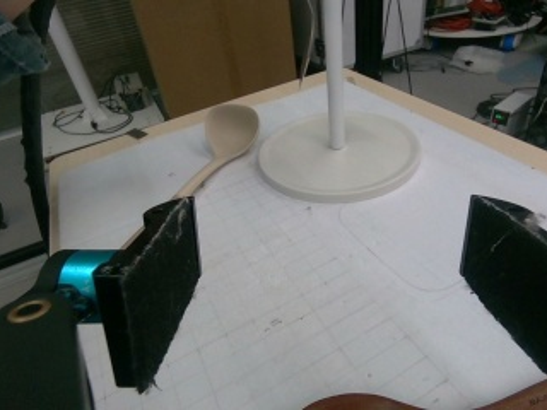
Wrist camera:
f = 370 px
### What's the distance between point (253, 19) and point (158, 28)? [metres] Leave out the unit.
0.46

### So how far away from us is point (158, 28) in this picture? [metres] Leave out the unit.
1.70

### Tell me whether point (240, 265) is closer to the camera than point (21, 209).
Yes.

### For this photo, is point (93, 110) or point (253, 19) closer to the camera?
point (253, 19)

### how far is point (21, 209) from point (117, 108) in real life
[metres] Leave out the unit.
0.79

### At what distance from the camera does point (233, 96) appear? [metres] Leave out the unit.
2.02

